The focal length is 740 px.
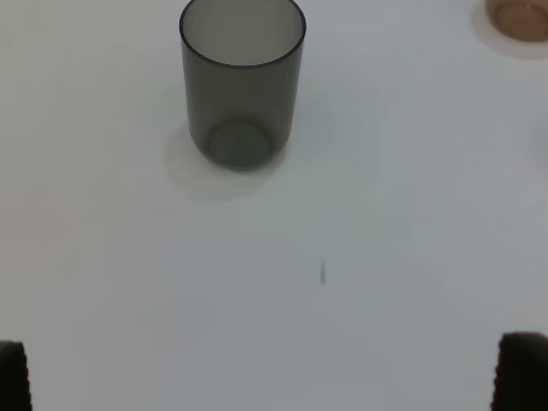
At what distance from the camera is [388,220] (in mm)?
445

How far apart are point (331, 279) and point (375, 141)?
0.113 meters

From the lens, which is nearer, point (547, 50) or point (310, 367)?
point (310, 367)

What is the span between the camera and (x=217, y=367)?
0.380 m

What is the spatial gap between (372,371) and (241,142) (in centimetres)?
14.7

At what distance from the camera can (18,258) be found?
0.414m

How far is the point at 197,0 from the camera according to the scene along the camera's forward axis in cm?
40.1

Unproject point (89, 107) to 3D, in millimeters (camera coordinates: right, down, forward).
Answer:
(-125, -66, 491)

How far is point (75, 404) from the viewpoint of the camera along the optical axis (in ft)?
1.198

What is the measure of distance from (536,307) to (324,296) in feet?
0.373

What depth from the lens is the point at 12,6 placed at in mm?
553

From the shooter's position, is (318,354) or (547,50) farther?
(547,50)

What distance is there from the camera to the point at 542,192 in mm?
467

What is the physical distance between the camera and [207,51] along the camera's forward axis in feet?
1.384

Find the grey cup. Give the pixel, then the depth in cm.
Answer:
[243, 74], 38.2 cm

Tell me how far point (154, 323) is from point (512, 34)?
34.2cm

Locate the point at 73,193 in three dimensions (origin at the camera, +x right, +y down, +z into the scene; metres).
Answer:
(-0.123, -0.007, 0.445)
